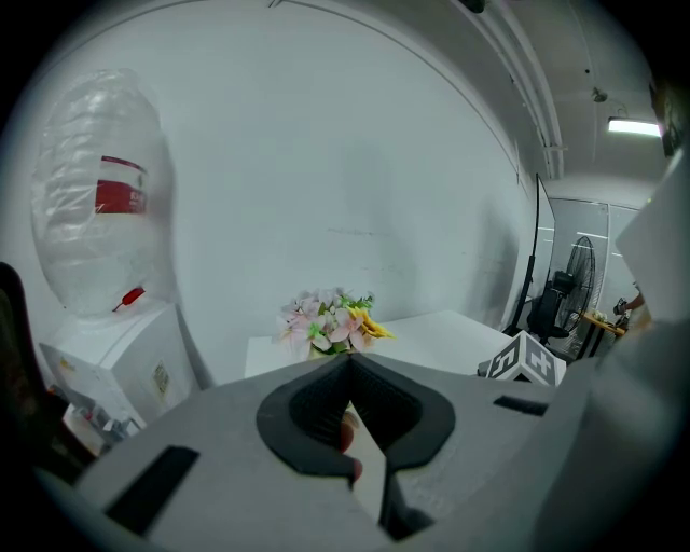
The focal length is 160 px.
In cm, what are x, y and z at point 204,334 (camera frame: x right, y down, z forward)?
(-42.7, 17.9, 38.1)

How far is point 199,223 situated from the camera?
0.325 metres

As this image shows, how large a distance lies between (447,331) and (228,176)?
0.864m

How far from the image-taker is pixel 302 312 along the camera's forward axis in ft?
0.889

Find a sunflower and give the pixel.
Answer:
(368, 323)

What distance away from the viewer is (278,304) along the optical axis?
461mm

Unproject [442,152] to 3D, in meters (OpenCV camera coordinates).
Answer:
(0.455, -0.585, 0.597)

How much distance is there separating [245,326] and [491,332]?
92.1cm

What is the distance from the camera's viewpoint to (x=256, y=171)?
1.163 ft

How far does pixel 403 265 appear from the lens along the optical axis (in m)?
0.629

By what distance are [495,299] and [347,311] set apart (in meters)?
1.794

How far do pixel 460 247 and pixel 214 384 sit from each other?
1277 millimetres

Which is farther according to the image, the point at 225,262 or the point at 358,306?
the point at 225,262

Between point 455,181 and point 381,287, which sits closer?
point 381,287

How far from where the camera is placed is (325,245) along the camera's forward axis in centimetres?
48.1

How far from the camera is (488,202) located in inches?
33.91

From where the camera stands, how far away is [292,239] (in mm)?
439

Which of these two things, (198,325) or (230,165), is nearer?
(230,165)
